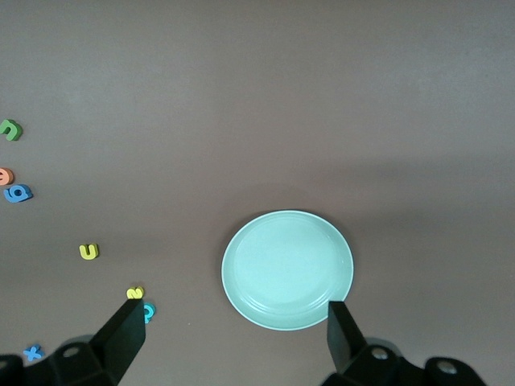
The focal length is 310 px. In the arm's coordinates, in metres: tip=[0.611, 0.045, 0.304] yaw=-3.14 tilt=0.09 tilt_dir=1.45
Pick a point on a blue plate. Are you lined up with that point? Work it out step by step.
Blue plate: at (286, 264)
Spot straight below the gripper: (252, 192)
Error right in the image ~ 0.052 m
Error up in the image ~ -0.115 m
Image right, in the arm's axes = (cos(yaw), sin(yaw)) = (cos(-3.14), sin(-3.14)) = (-1.000, -0.002)
Image up, in the arm's axes = (-sin(yaw), cos(yaw)) = (0.002, -1.000)
Move = error right * image right + error up * image up = 0.052 * (-1.000, -0.002) + (-0.115) * (0.002, -1.000) = (-0.052, 0.115) m
New position = tip + move = (0.611, 0.045) + (-0.052, 0.115) = (0.559, 0.160) m
Distance to move = sqrt((-0.052)**2 + 0.115**2) = 0.126 m
Lined up (within 0.02 m)? 0.126 >= 0.02, so no
